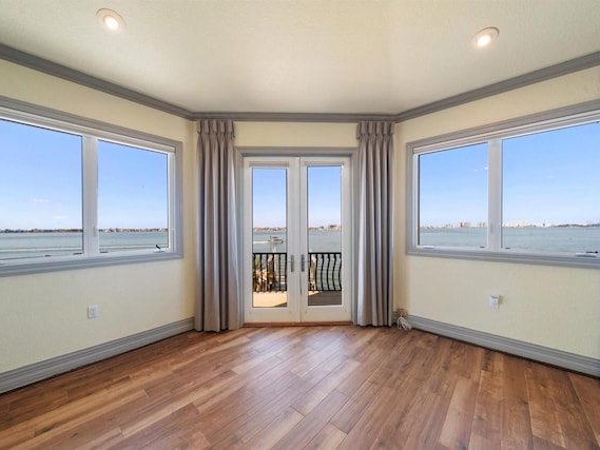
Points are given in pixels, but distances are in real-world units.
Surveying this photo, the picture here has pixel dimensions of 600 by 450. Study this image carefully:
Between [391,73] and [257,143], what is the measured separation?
1.60 metres

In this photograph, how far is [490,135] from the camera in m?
2.66

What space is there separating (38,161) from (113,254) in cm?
101

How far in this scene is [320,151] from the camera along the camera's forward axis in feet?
10.3

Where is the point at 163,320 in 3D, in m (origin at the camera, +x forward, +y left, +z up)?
(2.76, 1.56, -1.10)

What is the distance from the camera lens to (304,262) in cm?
321

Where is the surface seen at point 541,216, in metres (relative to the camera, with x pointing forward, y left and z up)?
(2.52, -2.32, 0.08)

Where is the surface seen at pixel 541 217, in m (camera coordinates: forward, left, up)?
(2.52, -2.33, 0.07)

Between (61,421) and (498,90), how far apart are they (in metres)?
4.51

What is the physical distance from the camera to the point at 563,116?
2318 mm

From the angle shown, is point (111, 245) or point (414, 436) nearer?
point (414, 436)

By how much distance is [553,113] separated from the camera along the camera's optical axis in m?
2.35

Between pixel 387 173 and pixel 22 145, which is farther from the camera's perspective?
pixel 387 173

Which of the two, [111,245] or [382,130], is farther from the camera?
[382,130]

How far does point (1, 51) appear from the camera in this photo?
1.79 metres

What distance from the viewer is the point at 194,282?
3.02m

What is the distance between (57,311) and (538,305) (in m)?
4.35

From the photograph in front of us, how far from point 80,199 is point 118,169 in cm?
47

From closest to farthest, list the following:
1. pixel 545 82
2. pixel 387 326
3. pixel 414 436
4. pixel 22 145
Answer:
1. pixel 414 436
2. pixel 22 145
3. pixel 545 82
4. pixel 387 326

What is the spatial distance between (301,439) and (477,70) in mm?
3209

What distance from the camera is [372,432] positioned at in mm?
1541

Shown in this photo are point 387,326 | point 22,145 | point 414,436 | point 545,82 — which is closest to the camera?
point 414,436

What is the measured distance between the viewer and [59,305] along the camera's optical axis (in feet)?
6.81
